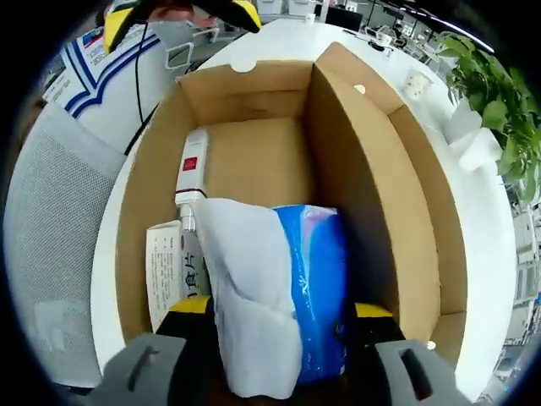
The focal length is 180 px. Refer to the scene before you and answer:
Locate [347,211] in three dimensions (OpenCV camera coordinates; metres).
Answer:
(0.049, -0.005, 0.126)

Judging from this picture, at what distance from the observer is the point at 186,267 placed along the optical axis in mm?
102

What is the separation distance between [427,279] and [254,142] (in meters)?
0.231

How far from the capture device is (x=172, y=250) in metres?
0.095

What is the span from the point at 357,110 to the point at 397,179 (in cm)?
7.0

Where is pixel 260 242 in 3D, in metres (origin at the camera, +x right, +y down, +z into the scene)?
(-0.011, 0.014, 0.101)

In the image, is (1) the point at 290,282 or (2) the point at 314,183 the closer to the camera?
(1) the point at 290,282

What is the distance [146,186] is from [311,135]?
0.173 meters

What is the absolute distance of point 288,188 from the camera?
0.180 meters

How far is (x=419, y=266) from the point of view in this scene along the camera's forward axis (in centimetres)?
10.3

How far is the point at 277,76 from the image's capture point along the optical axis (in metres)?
0.149

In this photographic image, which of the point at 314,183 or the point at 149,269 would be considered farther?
the point at 314,183

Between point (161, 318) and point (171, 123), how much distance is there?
0.554 ft

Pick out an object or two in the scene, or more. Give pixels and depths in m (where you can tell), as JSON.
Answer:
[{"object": "printed leaflet box", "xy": [164, 269], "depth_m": 0.091}, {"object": "red label", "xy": [191, 166], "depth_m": 0.153}, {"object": "grey chair", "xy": [51, 245]}]

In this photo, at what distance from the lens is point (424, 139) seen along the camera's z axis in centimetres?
16.2

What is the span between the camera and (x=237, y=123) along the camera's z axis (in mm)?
206

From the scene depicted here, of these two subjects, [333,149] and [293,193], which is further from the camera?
[293,193]

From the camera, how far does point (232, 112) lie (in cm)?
19.1
